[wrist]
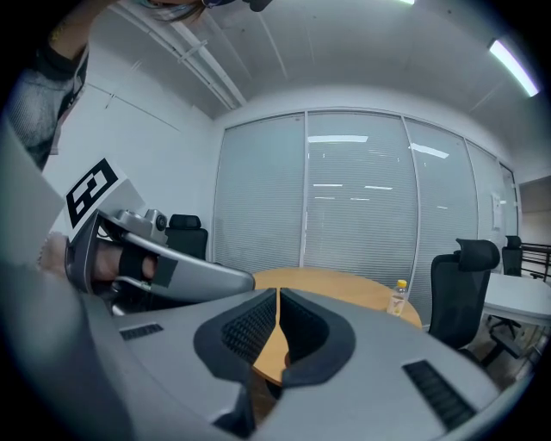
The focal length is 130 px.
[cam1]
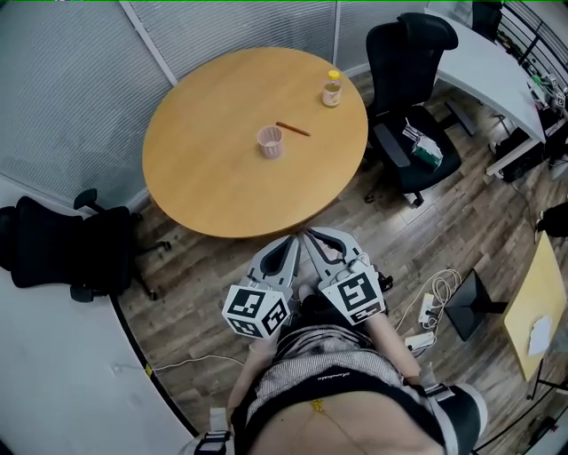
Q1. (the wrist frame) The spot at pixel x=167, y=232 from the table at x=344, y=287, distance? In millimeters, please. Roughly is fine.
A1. 1624 millimetres

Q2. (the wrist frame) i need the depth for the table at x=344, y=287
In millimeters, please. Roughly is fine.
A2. 711 millimetres

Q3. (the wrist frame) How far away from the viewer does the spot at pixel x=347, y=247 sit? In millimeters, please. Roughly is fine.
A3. 1053 millimetres

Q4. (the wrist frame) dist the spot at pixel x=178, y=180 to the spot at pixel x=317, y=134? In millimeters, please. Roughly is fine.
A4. 1558 millimetres

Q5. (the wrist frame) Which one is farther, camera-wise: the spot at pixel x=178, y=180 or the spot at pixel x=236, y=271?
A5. The spot at pixel x=178, y=180

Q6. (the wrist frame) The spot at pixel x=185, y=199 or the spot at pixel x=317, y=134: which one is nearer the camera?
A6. The spot at pixel x=317, y=134

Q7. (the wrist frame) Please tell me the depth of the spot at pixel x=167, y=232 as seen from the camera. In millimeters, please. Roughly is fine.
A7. 1101 millimetres

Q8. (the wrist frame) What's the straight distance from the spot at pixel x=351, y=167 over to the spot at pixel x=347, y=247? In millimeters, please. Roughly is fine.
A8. 726 millimetres

